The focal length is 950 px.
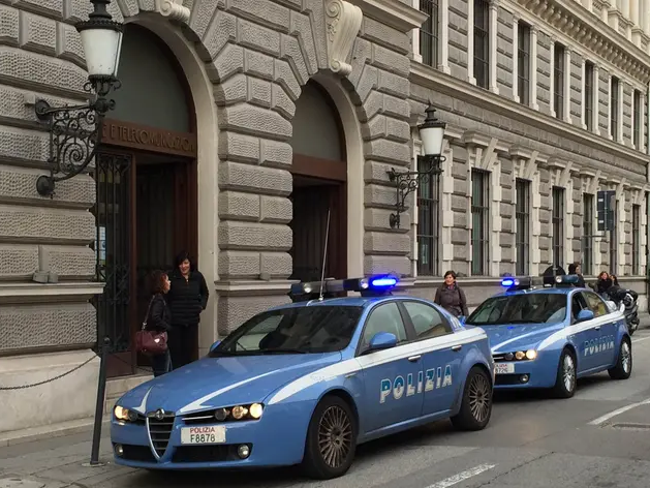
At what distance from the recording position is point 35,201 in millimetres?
10330

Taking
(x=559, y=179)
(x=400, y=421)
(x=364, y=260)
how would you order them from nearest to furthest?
(x=400, y=421) → (x=364, y=260) → (x=559, y=179)

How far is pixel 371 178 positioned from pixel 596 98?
16201mm

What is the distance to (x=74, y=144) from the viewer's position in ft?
34.3

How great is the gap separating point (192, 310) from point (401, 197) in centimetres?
653

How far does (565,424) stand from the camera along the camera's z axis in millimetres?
10521

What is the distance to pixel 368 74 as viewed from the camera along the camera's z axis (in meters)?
16.7

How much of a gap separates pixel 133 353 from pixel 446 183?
1062cm

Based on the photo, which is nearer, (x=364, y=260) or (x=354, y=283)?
(x=354, y=283)

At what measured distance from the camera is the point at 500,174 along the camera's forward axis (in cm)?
2389

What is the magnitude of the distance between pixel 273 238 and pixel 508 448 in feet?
19.9

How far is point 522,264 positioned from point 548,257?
1.60 m

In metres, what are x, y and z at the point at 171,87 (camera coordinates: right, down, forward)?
(-2.15, -2.19, 13.36)

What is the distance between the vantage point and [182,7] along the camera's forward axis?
1242cm

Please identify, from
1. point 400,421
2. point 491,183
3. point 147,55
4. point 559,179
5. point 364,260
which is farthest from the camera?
point 559,179

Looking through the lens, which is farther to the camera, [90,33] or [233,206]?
[233,206]

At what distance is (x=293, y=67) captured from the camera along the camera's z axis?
1466cm

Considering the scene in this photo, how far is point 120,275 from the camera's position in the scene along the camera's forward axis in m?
12.5

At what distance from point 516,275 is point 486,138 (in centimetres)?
416

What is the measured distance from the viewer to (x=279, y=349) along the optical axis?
870cm

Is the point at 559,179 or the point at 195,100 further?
the point at 559,179

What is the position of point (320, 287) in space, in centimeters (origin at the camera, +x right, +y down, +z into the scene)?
(-4, 47, 1013)

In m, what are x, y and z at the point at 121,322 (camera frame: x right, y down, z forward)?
(-2.67, 1.02, 12.54)
